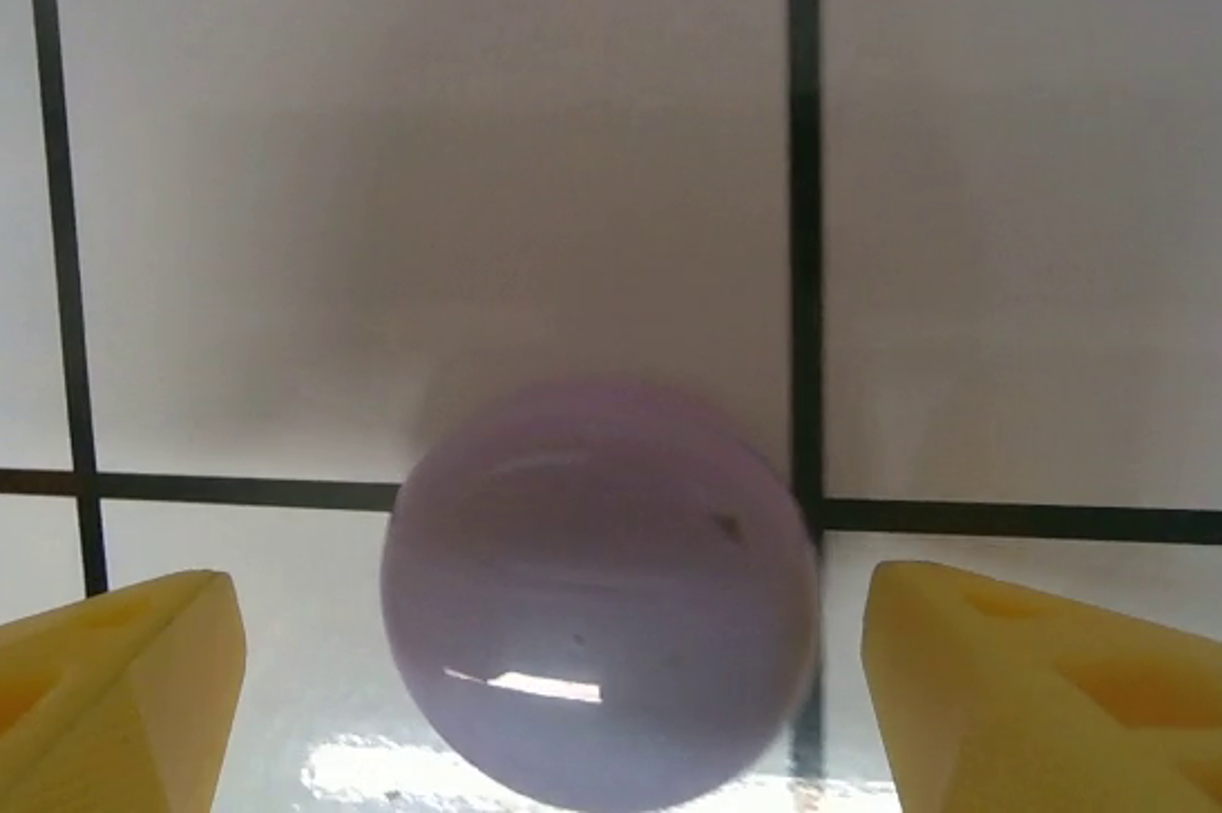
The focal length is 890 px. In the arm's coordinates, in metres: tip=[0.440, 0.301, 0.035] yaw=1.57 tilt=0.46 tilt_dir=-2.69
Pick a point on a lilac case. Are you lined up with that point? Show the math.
Lilac case: pixel (602, 604)
Where the gripper would land: (551, 610)
Error right in the picture ≈ 0.005 m
Error up in the picture ≈ 0.001 m
Picture right, in the arm's axes = (cos(yaw), sin(yaw)) = (cos(1.57), sin(1.57)) = (0.001, 1.000)
Picture up, in the arm's axes = (-sin(yaw), cos(yaw)) = (-1.000, 0.001)
Move = error right · picture right + error up · picture up = 0.005 · (0.001, 1.000) + 0.001 · (-1.000, 0.001) = (-0.001, 0.005) m
Goal = tip + move = (0.440, 0.301) + (-0.001, 0.005) = (0.439, 0.306) m
Distance to move = √((-0.001)² + 0.005²) = 0.005 m
Lined up (within 0.02 m)? 0.005 < 0.02, so yes
